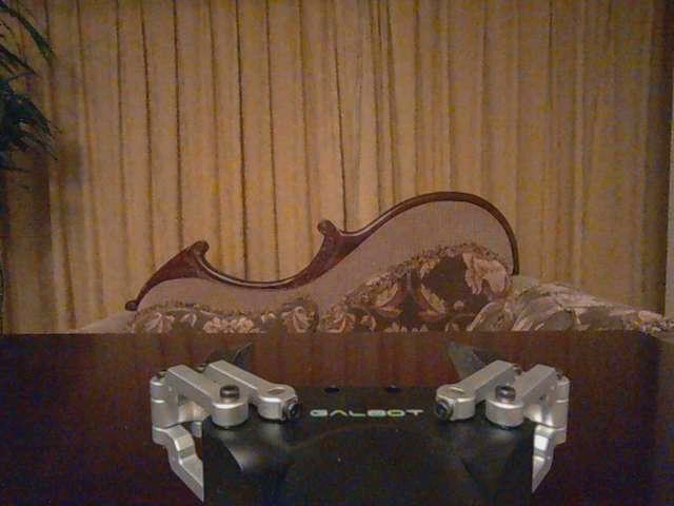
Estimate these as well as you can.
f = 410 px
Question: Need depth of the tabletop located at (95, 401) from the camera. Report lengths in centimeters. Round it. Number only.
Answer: 39

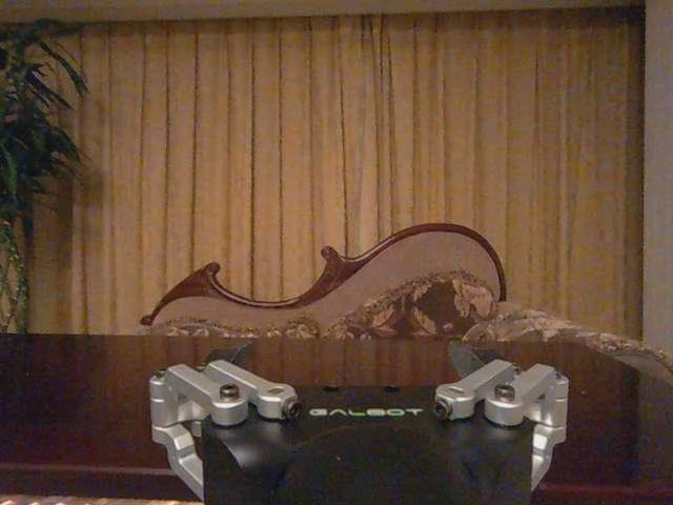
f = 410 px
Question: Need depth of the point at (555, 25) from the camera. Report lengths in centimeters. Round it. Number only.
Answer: 240

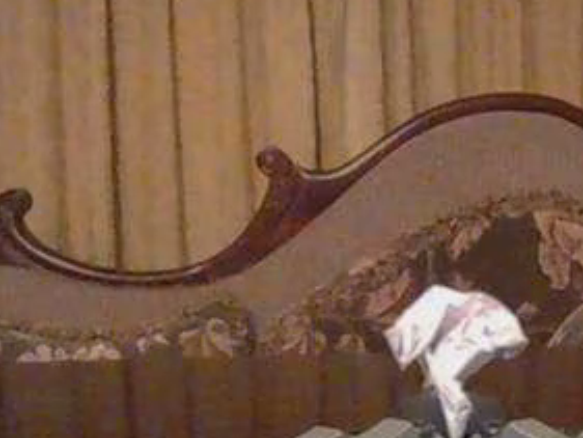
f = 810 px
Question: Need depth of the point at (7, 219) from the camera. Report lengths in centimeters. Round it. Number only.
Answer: 185

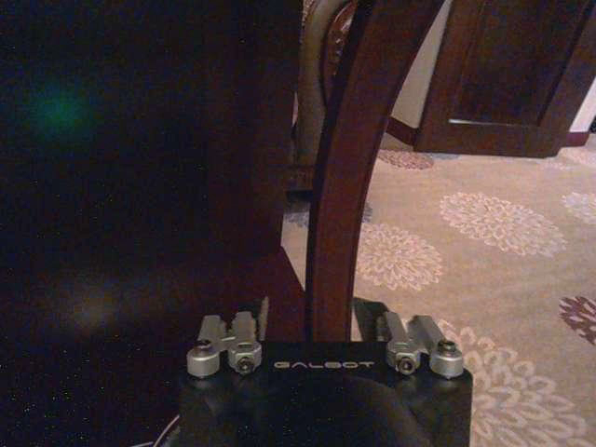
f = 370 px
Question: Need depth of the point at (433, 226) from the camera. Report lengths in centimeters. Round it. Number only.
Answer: 123

